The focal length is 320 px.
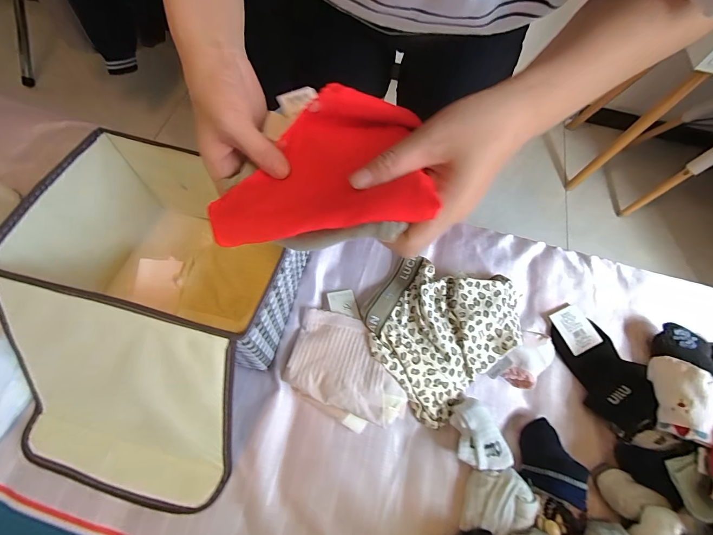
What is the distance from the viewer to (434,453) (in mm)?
399

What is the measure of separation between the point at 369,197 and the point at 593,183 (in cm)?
141.9

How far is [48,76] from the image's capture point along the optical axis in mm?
1343

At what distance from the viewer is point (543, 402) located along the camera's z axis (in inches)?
16.93

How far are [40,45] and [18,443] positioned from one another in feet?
5.576

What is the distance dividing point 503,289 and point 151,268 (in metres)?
0.448

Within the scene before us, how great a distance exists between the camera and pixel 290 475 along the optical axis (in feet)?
1.262

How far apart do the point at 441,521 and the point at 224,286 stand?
37.3 centimetres

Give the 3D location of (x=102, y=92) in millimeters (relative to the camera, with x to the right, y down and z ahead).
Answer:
(-1159, -798, 1479)

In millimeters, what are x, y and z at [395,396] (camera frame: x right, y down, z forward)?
(48, 160, 403)

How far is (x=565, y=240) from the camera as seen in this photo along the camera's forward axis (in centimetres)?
116.6

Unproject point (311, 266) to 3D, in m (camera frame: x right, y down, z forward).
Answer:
(-0.068, -0.002, 0.486)

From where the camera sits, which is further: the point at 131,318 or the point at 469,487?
the point at 469,487

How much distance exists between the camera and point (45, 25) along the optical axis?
1329 millimetres

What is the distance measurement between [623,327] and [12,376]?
80.1 cm

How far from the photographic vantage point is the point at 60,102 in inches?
54.43

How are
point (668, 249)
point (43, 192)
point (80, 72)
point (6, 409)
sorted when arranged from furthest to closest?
point (80, 72)
point (668, 249)
point (6, 409)
point (43, 192)

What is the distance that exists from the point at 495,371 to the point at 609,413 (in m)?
0.150

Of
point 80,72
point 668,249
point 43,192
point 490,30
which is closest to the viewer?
point 490,30

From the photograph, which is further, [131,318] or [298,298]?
[298,298]

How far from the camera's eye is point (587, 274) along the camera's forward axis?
1.679 feet

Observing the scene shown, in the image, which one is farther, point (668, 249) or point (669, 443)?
point (668, 249)

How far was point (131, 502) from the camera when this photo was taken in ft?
1.197
